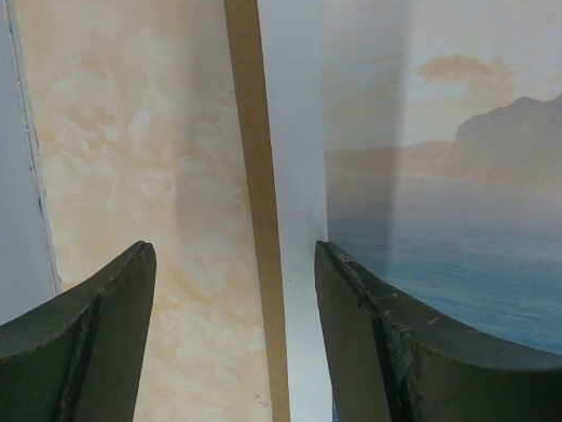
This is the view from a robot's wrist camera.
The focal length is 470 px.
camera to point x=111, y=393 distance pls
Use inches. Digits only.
3.7
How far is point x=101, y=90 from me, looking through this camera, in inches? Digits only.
6.5
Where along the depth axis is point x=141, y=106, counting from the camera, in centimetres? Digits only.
16.3
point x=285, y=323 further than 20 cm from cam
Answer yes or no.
No
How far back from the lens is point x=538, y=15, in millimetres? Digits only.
114
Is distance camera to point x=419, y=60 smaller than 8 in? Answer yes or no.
Yes
